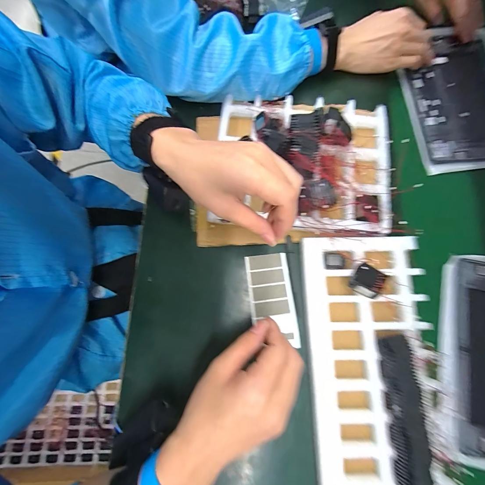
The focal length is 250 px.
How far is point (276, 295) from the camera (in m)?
0.339
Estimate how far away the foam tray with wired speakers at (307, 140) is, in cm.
36.4
